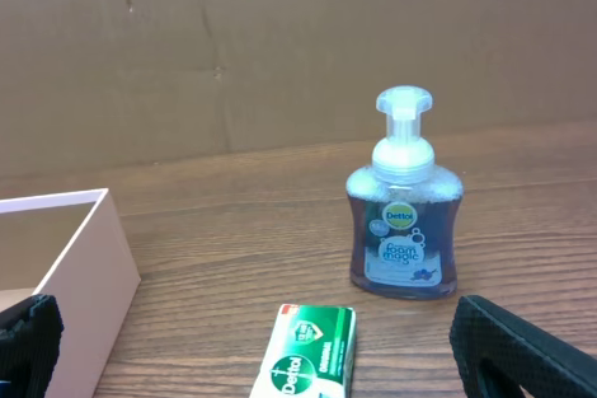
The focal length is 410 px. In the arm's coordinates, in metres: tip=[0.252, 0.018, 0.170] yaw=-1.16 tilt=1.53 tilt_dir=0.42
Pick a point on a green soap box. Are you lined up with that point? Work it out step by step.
Green soap box: at (308, 352)
Going straight down, the gripper lands: below the image
Error right in the image: about 0.014 m
Error up in the image: about 0.112 m
Image right, in the arm's axes = (cos(yaw), sin(yaw)) = (cos(-1.16), sin(-1.16)) = (0.399, -0.917)
Image up, in the arm's axes = (-sin(yaw), cos(yaw)) = (0.917, 0.399)
Move = error right * image right + error up * image up = 0.014 * (0.399, -0.917) + 0.112 * (0.917, 0.399) = (0.108, 0.032) m
Goal = tip + move = (0.252, 0.018) + (0.108, 0.032) = (0.360, 0.050) m
Distance to move = sqrt(0.108^2 + 0.032^2) = 0.113 m
Lined up (within 0.02 m)? 0.113 >= 0.02, so no
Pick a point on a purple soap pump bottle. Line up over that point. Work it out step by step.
Purple soap pump bottle: at (404, 211)
Going straight down, the gripper lands: below the image
Error right in the image: about 0.092 m
Error up in the image: about 0.171 m
Image right, in the arm's axes = (cos(yaw), sin(yaw)) = (cos(-1.16), sin(-1.16)) = (0.399, -0.917)
Image up, in the arm's axes = (-sin(yaw), cos(yaw)) = (0.917, 0.399)
Move = error right * image right + error up * image up = 0.092 * (0.399, -0.917) + 0.171 * (0.917, 0.399) = (0.194, -0.016) m
Goal = tip + move = (0.252, 0.018) + (0.194, -0.016) = (0.446, 0.002) m
Distance to move = sqrt(0.194^2 + (-0.016)^2) = 0.195 m
Lined up to begin with (within 0.02 m)? 0.195 >= 0.02, so no
